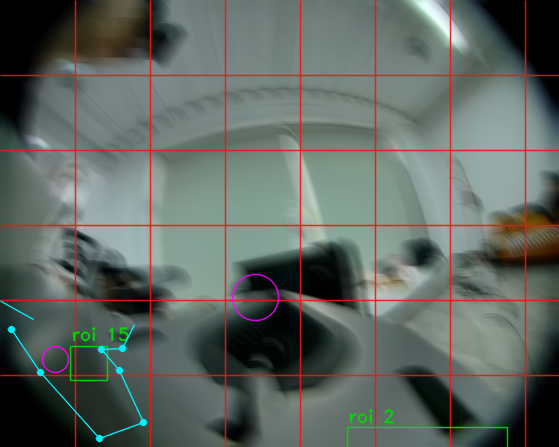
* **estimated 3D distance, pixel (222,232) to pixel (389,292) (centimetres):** 178
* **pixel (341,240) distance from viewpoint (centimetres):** 131
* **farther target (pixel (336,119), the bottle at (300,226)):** pixel (336,119)
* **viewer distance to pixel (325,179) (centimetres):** 145
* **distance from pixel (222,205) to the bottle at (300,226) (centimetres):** 102
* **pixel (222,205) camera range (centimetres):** 130
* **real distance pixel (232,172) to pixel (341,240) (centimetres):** 141
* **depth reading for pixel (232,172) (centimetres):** 138
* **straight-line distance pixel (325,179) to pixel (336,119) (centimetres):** 111
